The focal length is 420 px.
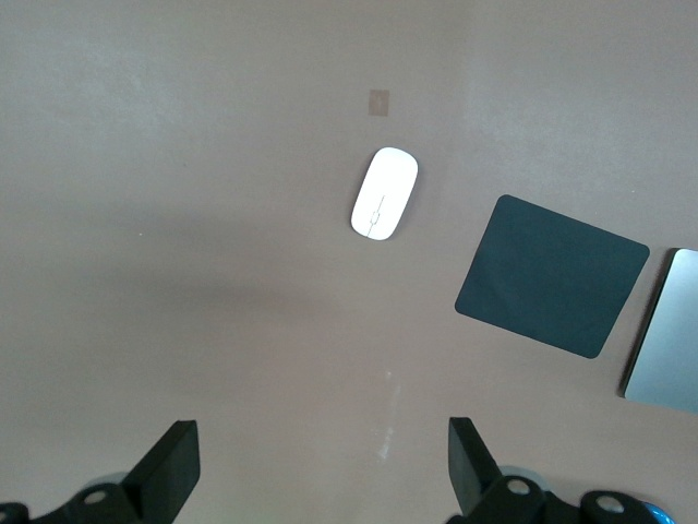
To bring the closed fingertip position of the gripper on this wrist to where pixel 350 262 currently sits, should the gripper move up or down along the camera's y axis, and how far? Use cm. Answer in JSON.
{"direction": "up", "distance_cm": 6.8}

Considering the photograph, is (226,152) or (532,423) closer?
(226,152)

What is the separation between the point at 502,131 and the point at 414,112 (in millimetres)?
108

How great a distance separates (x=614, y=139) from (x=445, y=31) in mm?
240

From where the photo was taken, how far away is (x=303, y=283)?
1.819ft

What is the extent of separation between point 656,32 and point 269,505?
0.794m

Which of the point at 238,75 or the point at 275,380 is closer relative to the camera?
the point at 238,75

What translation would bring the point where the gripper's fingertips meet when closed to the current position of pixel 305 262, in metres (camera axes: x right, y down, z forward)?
(-0.050, -0.068, 0.385)

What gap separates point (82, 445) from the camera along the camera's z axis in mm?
616

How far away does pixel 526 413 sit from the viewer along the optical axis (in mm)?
579

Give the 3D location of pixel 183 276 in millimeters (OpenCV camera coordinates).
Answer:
(-223, 13, 559)

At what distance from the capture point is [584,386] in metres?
0.568

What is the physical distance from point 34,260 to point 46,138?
6.39 inches

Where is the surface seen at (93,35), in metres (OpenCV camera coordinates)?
(-0.311, -0.278, 0.503)

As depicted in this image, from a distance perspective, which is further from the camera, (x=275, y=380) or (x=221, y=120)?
(x=275, y=380)

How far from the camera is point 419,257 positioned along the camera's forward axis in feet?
1.778

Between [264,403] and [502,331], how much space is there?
34.0 centimetres

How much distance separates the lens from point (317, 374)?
22.82 inches

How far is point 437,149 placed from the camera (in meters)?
0.515

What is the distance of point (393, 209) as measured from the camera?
521mm

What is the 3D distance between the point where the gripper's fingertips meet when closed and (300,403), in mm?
448

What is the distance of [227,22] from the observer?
19.47 inches

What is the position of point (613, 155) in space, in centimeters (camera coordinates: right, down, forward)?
(31.6, -13.5, 50.8)

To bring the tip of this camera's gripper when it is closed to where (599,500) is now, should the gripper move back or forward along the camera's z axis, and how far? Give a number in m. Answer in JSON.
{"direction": "back", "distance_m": 0.067}

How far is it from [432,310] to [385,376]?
111mm
